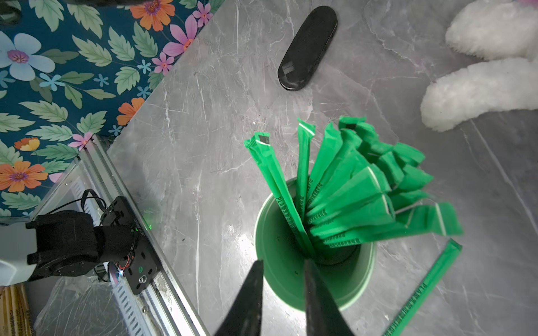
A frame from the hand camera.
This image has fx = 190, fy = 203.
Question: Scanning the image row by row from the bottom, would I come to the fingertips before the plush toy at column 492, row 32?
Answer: yes

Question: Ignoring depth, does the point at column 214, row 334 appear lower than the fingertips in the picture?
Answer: yes

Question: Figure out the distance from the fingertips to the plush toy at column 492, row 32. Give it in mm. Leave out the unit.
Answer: 372

